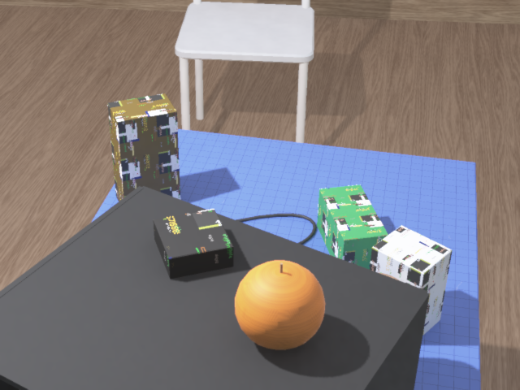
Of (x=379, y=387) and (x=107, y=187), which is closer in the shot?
(x=379, y=387)

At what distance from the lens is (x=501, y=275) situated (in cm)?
256.6

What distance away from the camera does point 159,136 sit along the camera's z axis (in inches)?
51.96

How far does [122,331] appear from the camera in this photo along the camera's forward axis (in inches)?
33.00

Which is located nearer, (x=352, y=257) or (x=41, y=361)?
(x=41, y=361)

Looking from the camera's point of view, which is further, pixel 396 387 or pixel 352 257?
pixel 352 257

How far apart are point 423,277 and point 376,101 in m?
2.43

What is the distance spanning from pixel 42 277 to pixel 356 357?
333 millimetres

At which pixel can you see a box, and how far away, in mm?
(348,223), 1251 mm

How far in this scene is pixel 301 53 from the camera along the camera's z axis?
8.969 feet

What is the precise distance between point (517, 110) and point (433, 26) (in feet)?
2.76

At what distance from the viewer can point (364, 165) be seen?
1516 mm

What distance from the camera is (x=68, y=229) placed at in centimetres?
271.8

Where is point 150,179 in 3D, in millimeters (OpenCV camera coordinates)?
(-169, -23, 1356)

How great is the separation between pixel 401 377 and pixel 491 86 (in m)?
2.88

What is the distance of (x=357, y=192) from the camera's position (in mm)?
1317

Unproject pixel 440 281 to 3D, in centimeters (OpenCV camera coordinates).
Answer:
(23.4, 11.2, 113.4)

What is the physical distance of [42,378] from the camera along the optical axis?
2.578ft
